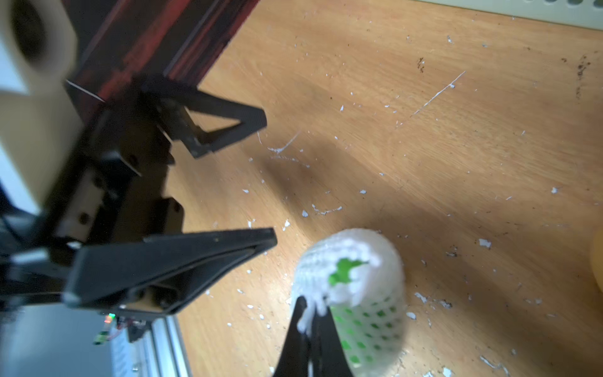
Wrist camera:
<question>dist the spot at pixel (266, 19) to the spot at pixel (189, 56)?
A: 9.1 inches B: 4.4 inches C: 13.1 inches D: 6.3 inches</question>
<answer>A</answer>
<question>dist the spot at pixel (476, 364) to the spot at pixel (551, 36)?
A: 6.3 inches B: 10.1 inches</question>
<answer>B</answer>
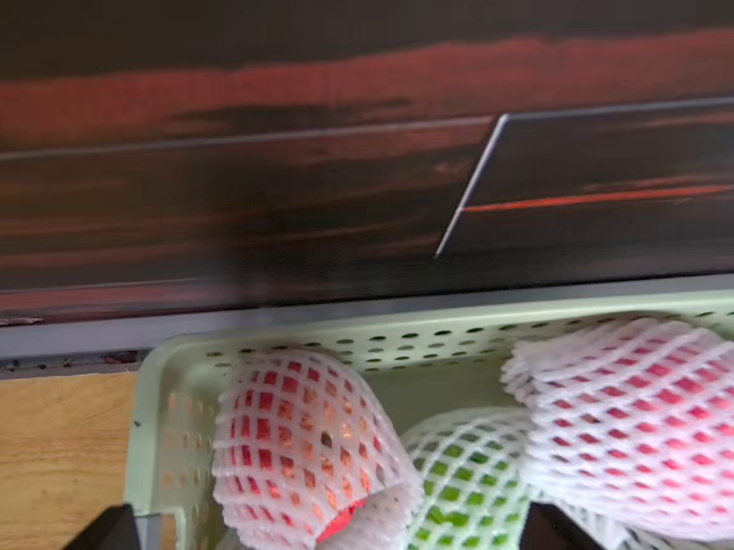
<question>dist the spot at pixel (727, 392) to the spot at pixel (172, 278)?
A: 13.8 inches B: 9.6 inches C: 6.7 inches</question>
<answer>B</answer>
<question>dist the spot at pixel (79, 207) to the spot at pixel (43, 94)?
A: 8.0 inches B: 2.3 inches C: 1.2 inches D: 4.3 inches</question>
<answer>B</answer>
